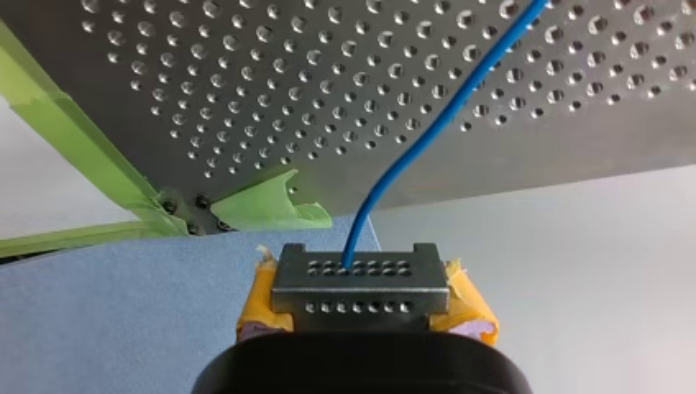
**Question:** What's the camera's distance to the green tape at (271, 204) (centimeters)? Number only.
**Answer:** 35.5

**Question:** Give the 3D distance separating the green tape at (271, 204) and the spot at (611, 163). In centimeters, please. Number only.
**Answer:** 22.7

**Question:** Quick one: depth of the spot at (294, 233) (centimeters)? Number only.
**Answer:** 41.9

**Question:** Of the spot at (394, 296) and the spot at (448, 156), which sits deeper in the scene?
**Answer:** spot at (448, 156)

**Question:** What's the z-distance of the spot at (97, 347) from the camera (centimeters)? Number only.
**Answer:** 53.7

